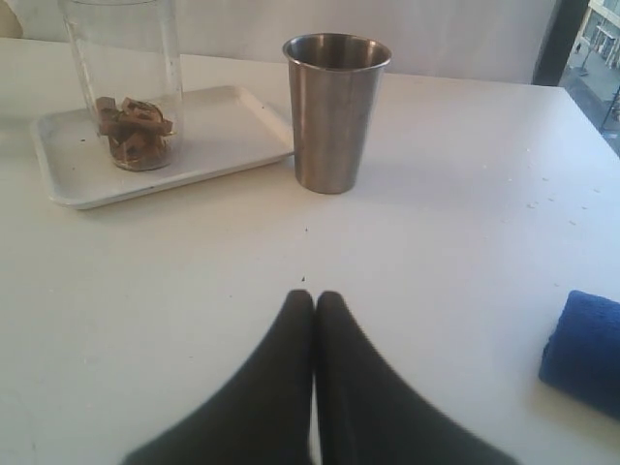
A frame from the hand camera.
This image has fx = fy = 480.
Depth to the measuring cup at (127,81), please. Use inches.
15.7 inches
What is the depth value of the blue cloth at (583,352) in inches?
10.6 inches
From where the camera stands, is the tray at (228,131) or the tumbler at (334,110) closer?
the tumbler
How far off is the spot at (362,32) from whoever took this picture in inches?
27.8 inches
Can you tell if the spot at (482,396) is closer to the camera than the spot at (603,261)?
yes
